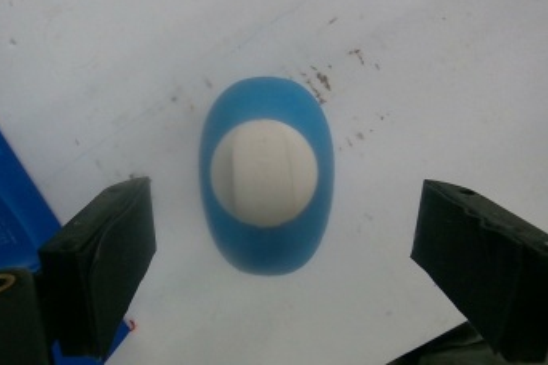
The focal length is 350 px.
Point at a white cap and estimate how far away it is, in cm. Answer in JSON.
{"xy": [265, 173], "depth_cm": 10.1}
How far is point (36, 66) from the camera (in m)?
0.297
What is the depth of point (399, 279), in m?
0.294
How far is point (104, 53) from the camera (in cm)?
29.2
